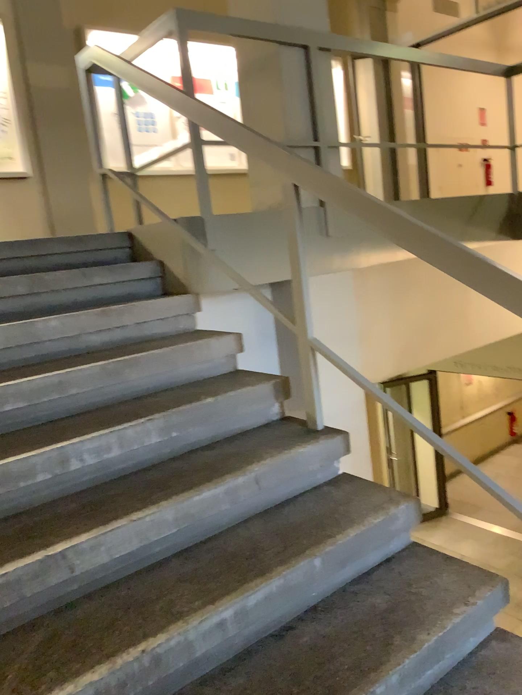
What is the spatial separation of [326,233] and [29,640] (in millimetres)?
2533

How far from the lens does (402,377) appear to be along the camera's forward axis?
4105 millimetres

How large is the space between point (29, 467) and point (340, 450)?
1012 millimetres

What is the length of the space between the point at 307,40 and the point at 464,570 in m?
2.60

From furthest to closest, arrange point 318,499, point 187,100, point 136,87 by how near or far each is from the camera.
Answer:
point 136,87 > point 187,100 > point 318,499

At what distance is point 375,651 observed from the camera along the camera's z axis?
1.39 meters

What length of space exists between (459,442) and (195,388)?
2623mm

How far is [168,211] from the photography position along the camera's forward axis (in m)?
3.24

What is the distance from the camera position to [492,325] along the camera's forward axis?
180 inches

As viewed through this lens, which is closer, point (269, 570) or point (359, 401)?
point (269, 570)

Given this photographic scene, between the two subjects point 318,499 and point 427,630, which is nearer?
point 427,630

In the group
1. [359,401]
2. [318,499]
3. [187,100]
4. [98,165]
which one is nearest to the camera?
[318,499]

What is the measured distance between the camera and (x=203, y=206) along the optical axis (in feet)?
8.36

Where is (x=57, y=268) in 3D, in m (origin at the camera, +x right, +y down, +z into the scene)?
(-0.95, -0.33, 2.70)

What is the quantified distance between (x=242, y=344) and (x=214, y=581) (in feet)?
6.41

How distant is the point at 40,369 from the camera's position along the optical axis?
211cm

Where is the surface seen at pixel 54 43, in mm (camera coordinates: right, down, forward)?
(-997, -1441, 2807)

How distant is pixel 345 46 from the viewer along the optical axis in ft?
10.3

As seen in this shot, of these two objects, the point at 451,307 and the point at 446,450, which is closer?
the point at 446,450

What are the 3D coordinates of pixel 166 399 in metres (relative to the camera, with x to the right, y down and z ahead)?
(-0.34, 0.21, 2.08)

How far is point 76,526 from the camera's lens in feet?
4.91

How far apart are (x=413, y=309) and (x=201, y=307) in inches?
73.7

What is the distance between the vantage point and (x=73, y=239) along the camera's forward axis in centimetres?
290
